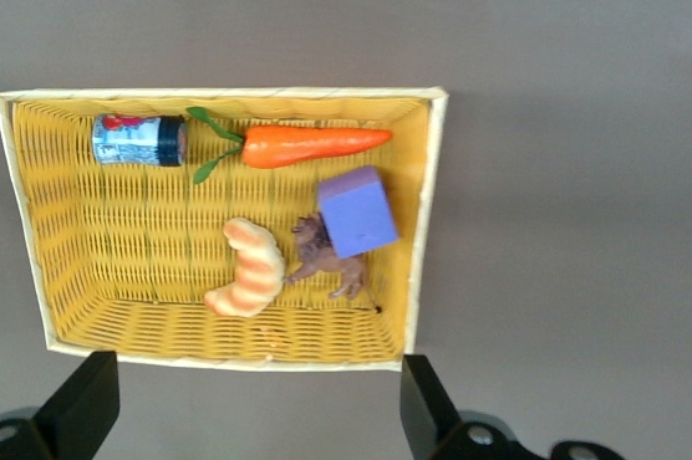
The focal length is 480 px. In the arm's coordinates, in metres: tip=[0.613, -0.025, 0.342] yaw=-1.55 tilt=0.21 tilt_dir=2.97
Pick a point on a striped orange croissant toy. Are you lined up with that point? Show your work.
Striped orange croissant toy: pixel (257, 286)
Where the gripper would land: (295, 149)
Error right in the image ≈ -0.040 m
Error up in the image ≈ -0.145 m
Image right, in the arm's axes = (cos(yaw), sin(yaw)) = (cos(-1.55), sin(-1.55)) = (0.021, -1.000)
Image up, in the arm's axes = (-sin(yaw), cos(yaw)) = (1.000, 0.021)
Move = error right * image right + error up * image up = -0.040 * (0.021, -1.000) + (-0.145) * (1.000, 0.021) = (-0.146, 0.037) m
New position = tip + move = (0.613, -0.025) + (-0.146, 0.037) = (0.467, 0.012) m
Length of the move = sqrt((-0.146)^2 + 0.037^2) = 0.151 m
Lined up (within 0.02 m)? 0.151 >= 0.02, so no
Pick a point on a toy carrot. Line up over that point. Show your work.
Toy carrot: pixel (270, 147)
Where the gripper would land: (295, 149)
Error right in the image ≈ -0.023 m
Error up in the image ≈ 0.002 m
Image right, in the arm's axes = (cos(yaw), sin(yaw)) = (cos(-1.55), sin(-1.55)) = (0.021, -1.000)
Image up, in the arm's axes = (-sin(yaw), cos(yaw)) = (1.000, 0.021)
Move = error right * image right + error up * image up = -0.023 * (0.021, -1.000) + 0.002 * (1.000, 0.021) = (0.002, 0.023) m
New position = tip + move = (0.613, -0.025) + (0.002, 0.023) = (0.615, -0.002) m
Length of the move = sqrt(0.002^2 + 0.023^2) = 0.023 m
Lined up already (within 0.02 m)? 0.023 >= 0.02, so no
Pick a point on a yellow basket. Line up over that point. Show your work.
Yellow basket: pixel (126, 243)
Where the gripper would land: (295, 149)
Error right in the image ≈ -0.188 m
Error up in the image ≈ -0.115 m
Image right, in the arm's axes = (cos(yaw), sin(yaw)) = (cos(-1.55), sin(-1.55)) = (0.021, -1.000)
Image up, in the arm's axes = (-sin(yaw), cos(yaw)) = (1.000, 0.021)
Move = error right * image right + error up * image up = -0.188 * (0.021, -1.000) + (-0.115) * (1.000, 0.021) = (-0.119, 0.186) m
New position = tip + move = (0.613, -0.025) + (-0.119, 0.186) = (0.494, 0.161) m
Length of the move = sqrt((-0.119)^2 + 0.186^2) = 0.221 m
Lined up already (within 0.02 m)? 0.221 >= 0.02, so no
